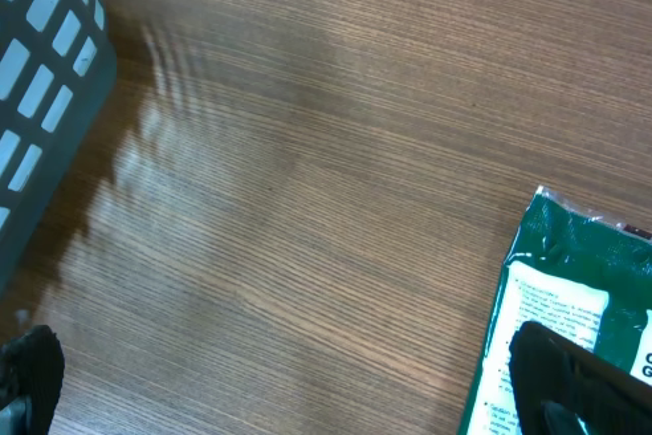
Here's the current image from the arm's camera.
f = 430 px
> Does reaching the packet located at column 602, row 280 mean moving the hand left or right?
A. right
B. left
A.
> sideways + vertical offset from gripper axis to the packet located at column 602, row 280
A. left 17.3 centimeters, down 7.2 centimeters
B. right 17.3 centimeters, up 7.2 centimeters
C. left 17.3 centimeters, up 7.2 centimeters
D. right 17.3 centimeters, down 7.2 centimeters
D.
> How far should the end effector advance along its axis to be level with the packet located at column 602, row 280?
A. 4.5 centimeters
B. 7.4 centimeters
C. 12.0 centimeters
C.
